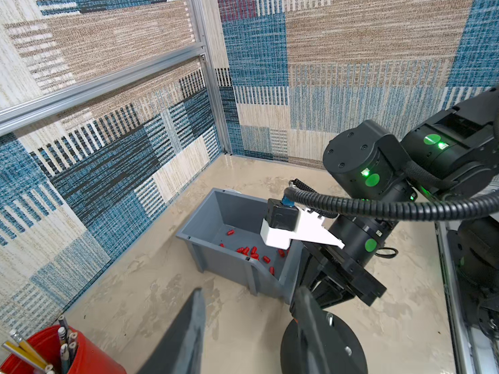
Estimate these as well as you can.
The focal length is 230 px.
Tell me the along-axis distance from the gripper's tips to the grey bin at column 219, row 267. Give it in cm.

approx. 28.3 cm

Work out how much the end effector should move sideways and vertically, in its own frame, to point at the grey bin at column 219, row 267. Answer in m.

left by 0.070 m, then down by 0.303 m

